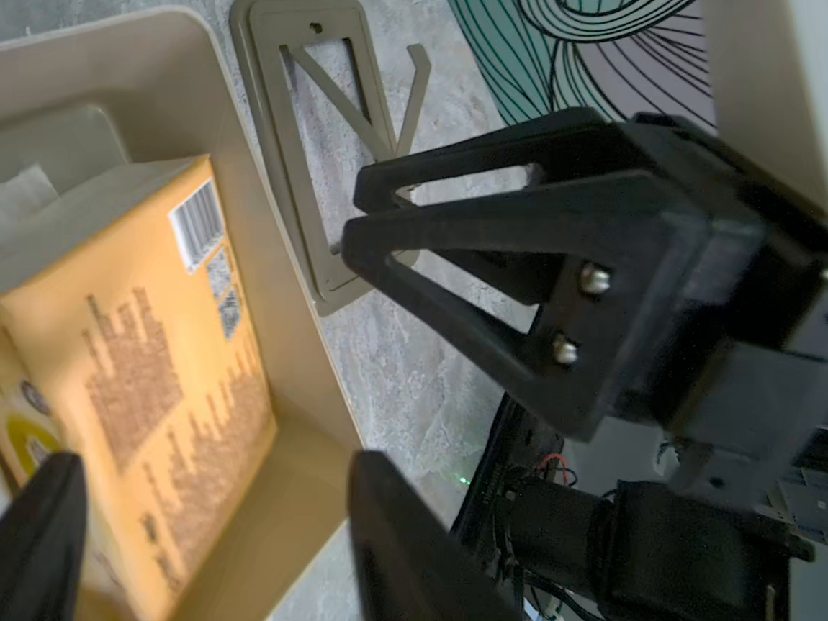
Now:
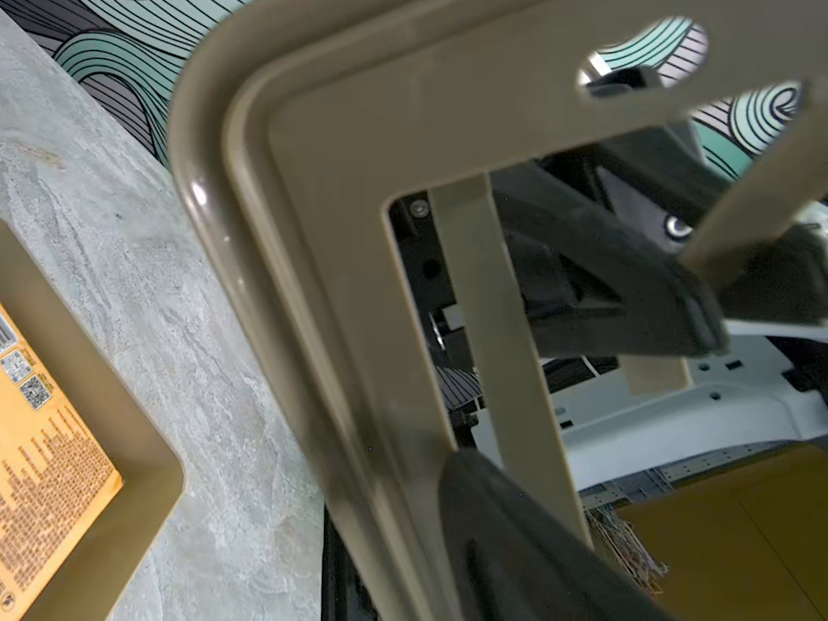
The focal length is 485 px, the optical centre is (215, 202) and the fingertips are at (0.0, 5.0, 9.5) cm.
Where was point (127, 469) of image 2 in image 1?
[284, 410]
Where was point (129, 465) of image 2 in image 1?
[287, 406]
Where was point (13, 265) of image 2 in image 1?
[213, 105]
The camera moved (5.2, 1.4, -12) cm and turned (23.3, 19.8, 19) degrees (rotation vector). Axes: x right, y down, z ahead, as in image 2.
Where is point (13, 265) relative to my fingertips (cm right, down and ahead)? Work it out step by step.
Same point in image 1: (213, 105)
Lens distortion: small, but non-square pixels can throw off triangulation
Estimated depth ≈ 28.7 cm
Right of the camera ≈ -12.0 cm
Down from the camera ≈ 3.5 cm
From the fingertips = (right, down, depth) - fingertips = (-12.0, 3.5, 28.7) - (0.0, 5.0, 9.5) = (-12.0, -1.5, 19.2) cm
Would the fingertips close on that exact spot? no
